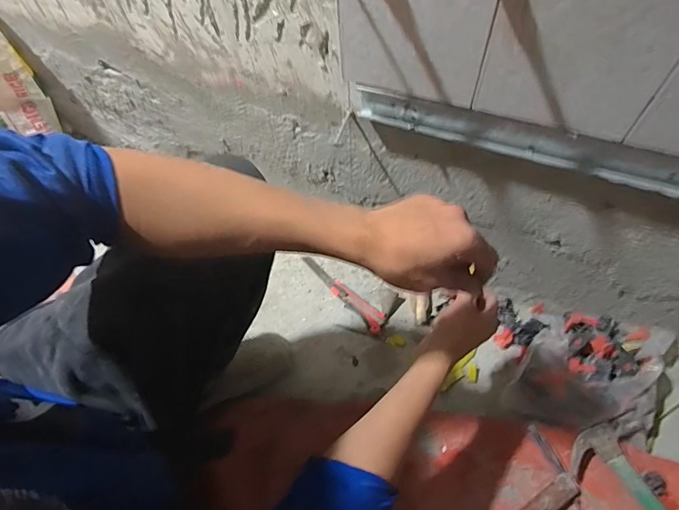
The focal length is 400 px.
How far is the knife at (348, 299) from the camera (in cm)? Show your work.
Opposite edges: (305, 256), (381, 334)
True span across the view ≈ 20.6 cm
Span in the image = √((381 - 305)² + (334 - 256)²) = 109 px
Depth = focal length · true span / span in the image = 400 · 20.6 / 109 = 75.6 cm
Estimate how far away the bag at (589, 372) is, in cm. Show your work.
Opposite edges: (516, 370), (666, 370)
True span across the view ≈ 23.5 cm
Span in the image = 666 - 516 = 150 px
Depth = focal length · true span / span in the image = 400 · 23.5 / 150 = 62.7 cm
